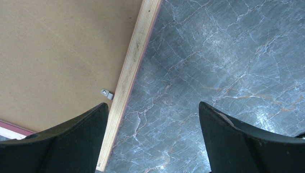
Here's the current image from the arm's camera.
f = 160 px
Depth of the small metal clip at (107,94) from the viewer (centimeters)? About 18.4 centimeters.
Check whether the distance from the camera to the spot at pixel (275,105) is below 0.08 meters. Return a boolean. False
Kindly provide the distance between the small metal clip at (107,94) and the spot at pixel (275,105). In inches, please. About 7.8 inches.
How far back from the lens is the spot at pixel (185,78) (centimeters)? About 17.8 centimeters.
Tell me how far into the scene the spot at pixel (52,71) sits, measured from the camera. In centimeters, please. About 18.2 centimeters.
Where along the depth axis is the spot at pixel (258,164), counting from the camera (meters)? About 0.064 meters.
